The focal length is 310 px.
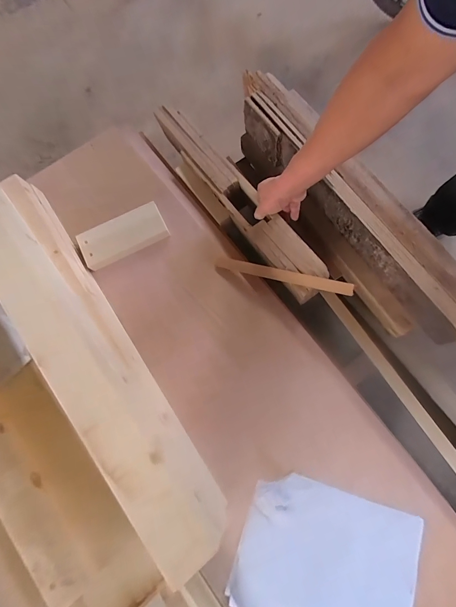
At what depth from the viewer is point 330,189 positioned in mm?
599

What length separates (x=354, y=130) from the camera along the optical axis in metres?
0.378

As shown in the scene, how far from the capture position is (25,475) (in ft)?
1.948

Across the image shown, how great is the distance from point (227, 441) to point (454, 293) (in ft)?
1.625

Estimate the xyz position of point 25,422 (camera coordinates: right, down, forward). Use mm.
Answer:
(-367, 215, 629)

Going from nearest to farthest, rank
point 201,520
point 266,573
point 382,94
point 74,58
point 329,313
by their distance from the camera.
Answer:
point 382,94 < point 201,520 < point 266,573 < point 329,313 < point 74,58

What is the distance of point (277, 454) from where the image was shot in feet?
1.953

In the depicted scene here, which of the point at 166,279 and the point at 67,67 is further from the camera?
the point at 67,67

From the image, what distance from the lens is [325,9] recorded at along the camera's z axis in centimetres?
116.2

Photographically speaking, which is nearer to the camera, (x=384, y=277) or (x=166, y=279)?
(x=384, y=277)

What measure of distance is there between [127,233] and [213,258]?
189 millimetres

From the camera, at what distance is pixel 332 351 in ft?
2.707

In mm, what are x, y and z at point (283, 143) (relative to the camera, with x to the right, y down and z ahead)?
(125, -357, 655)

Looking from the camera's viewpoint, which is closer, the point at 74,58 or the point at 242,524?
the point at 242,524

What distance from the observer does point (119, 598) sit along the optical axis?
0.577 meters

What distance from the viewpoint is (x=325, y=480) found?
573mm

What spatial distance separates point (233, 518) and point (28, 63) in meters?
1.437

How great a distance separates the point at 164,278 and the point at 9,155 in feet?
2.355

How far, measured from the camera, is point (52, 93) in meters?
1.021

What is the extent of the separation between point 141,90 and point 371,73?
112.4 cm

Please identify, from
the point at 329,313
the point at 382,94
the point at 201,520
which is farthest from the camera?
the point at 329,313

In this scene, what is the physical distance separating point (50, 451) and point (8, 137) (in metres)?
0.956

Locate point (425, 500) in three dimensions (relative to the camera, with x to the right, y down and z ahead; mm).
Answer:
(362, 354, 562)
